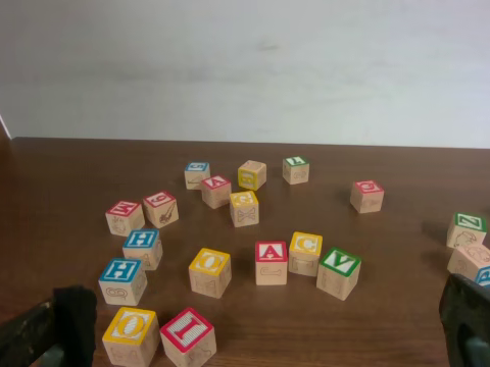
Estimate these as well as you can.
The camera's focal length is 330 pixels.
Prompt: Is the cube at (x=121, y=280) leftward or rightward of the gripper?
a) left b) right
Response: a)

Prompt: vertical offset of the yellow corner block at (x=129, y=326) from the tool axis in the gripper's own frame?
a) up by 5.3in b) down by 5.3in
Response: b)

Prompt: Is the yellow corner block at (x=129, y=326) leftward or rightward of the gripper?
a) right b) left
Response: b)

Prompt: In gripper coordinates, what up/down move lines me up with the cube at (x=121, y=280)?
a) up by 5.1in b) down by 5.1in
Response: b)

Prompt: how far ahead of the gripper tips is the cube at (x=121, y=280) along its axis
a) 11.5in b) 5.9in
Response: b)

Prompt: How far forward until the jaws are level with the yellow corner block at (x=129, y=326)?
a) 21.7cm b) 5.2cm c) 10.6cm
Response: c)

